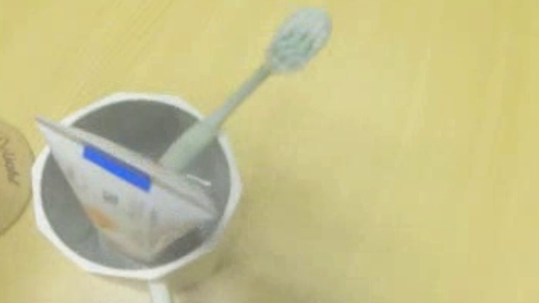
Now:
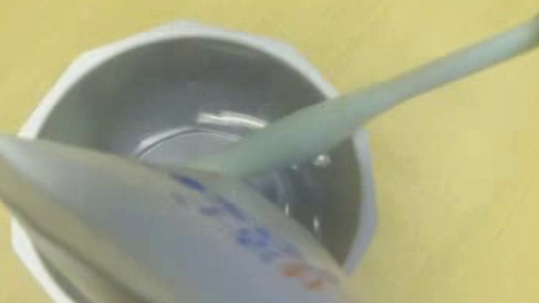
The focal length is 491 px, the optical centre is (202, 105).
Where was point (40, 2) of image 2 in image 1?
out of view
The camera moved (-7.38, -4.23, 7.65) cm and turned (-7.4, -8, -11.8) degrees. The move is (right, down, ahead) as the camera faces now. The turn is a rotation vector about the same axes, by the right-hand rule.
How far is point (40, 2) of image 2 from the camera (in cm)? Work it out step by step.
Same point in image 1: out of view, so can't triangulate
Estimated depth ≈ 28.2 cm
